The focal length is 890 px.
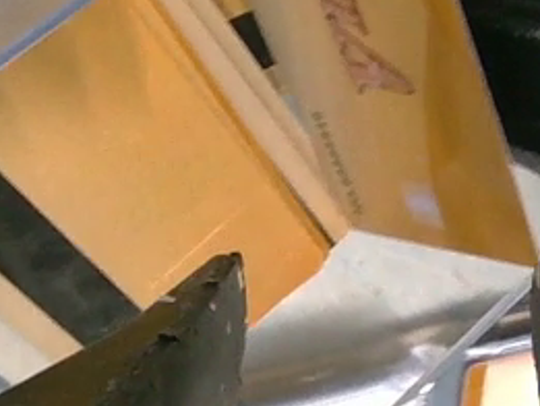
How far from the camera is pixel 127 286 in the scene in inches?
7.02

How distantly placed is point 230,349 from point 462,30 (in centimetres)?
5.9

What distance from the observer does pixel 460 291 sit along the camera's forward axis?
0.240m

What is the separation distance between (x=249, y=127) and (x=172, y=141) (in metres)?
0.016

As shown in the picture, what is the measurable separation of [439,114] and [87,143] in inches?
2.49

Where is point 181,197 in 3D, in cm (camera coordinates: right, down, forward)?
(-1.6, -0.1, 17.5)

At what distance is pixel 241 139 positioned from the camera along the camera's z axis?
17.5 cm

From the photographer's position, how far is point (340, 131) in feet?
0.572

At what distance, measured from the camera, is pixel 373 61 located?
0.151 metres

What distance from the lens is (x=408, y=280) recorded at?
232 millimetres

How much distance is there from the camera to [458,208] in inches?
6.04

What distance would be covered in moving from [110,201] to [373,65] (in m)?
0.055

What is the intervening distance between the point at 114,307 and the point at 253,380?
0.054m

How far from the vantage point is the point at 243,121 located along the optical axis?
0.176m

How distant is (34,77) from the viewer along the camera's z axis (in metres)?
0.156

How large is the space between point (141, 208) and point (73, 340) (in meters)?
0.030

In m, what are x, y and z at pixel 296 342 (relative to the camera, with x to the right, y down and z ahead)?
(0.007, 0.034, 0.224)

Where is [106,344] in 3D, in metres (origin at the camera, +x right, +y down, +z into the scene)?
(-0.019, 0.016, 0.109)
